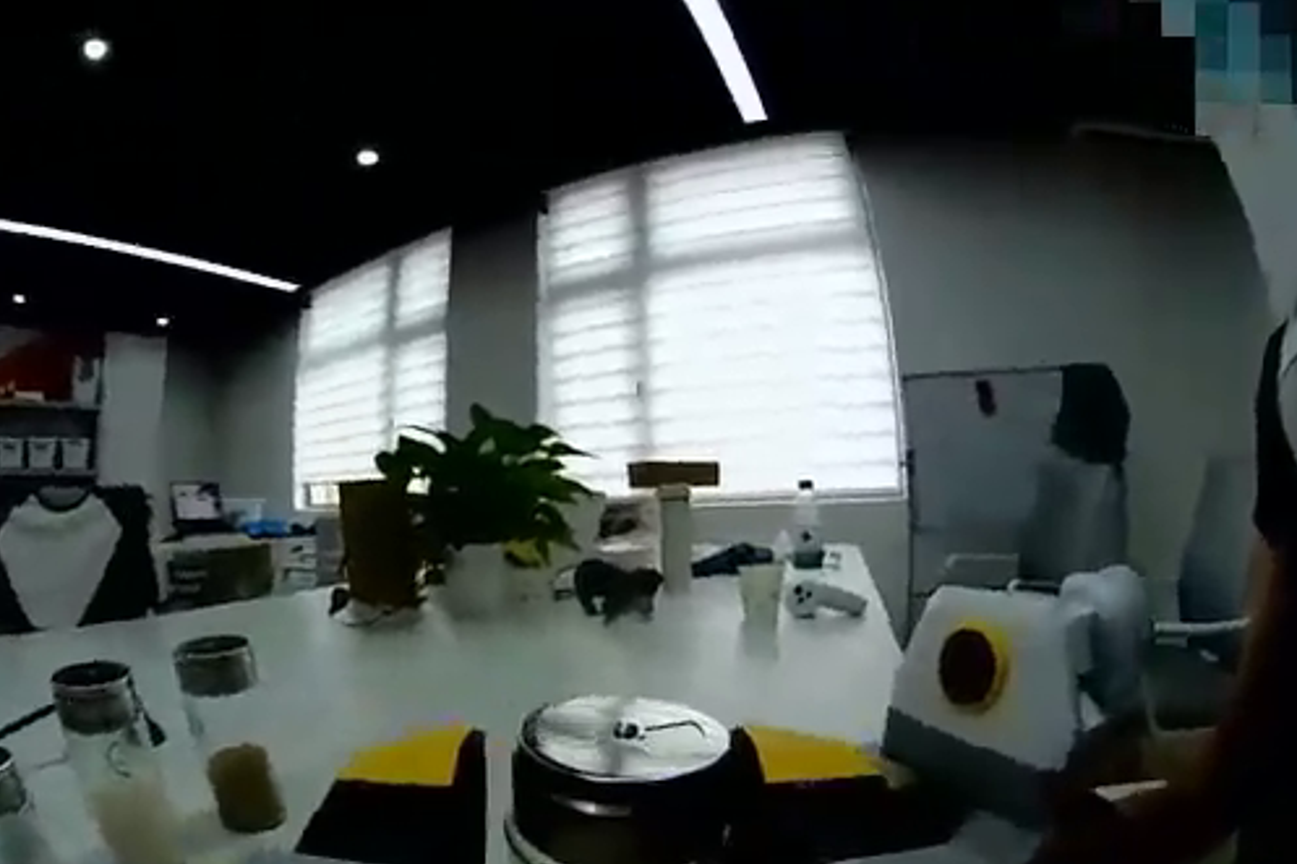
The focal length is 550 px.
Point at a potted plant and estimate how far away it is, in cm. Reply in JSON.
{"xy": [486, 489], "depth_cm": 91.7}
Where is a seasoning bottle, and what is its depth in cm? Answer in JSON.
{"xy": [215, 664], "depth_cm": 24.7}
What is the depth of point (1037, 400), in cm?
154.9
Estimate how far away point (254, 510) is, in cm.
309.0
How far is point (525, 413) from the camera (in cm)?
280.8
